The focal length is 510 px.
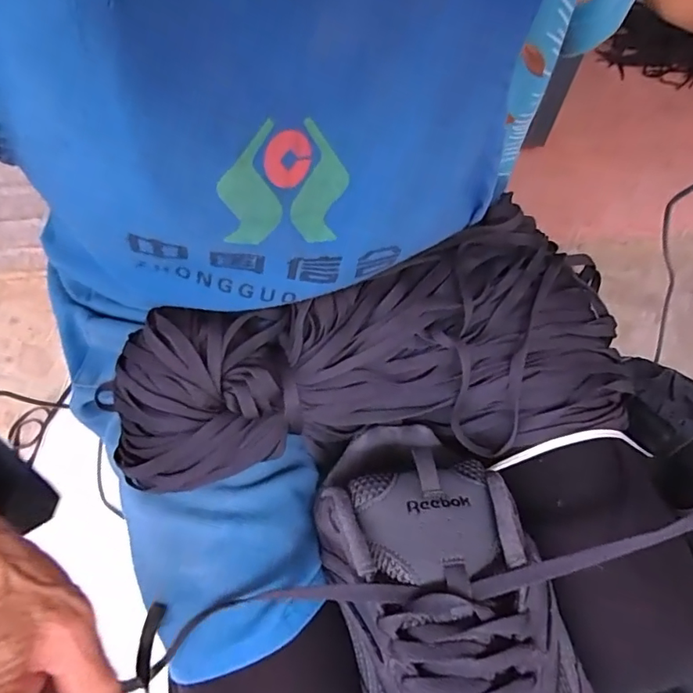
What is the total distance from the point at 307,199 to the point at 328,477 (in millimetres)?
174

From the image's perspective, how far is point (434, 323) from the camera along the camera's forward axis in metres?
0.314

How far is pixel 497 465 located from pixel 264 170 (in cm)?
21.4

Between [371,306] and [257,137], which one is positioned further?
[371,306]

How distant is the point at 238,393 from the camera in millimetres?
290

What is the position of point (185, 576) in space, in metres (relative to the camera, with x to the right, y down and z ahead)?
(-0.090, 0.128, 0.283)

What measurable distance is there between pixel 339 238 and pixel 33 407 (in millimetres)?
713

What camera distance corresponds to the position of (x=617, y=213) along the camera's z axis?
0.891m

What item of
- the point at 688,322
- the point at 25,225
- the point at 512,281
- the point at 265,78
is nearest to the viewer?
the point at 265,78

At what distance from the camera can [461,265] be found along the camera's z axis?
32.4 cm

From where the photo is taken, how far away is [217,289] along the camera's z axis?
0.949 feet

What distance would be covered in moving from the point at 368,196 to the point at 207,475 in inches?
7.10

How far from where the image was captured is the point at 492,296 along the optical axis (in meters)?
0.318

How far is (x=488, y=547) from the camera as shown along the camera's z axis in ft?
0.831

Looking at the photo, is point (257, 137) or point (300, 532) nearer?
point (257, 137)

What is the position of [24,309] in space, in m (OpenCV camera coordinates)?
(-0.541, -0.063, 0.855)

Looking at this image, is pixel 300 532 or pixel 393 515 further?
pixel 300 532

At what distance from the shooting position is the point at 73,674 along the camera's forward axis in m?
0.201

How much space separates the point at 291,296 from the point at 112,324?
159 mm

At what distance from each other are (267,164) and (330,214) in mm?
47

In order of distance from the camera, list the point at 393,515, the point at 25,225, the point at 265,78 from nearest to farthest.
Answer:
the point at 265,78 < the point at 393,515 < the point at 25,225

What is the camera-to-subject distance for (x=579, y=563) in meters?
0.233

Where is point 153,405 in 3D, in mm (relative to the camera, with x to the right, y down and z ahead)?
(-111, 34, 291)
